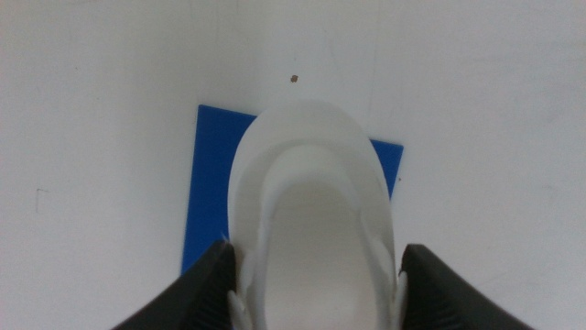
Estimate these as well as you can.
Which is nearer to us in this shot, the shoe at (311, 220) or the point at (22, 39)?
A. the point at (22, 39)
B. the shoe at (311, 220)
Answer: B
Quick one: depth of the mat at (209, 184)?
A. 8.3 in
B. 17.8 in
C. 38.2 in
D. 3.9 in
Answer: A
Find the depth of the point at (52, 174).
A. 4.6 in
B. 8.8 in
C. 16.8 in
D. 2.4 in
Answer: B
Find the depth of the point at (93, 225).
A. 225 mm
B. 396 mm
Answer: A
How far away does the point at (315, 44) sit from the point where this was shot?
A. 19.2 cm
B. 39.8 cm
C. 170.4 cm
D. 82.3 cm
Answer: A
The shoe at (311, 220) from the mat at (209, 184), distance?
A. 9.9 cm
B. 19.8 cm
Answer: A
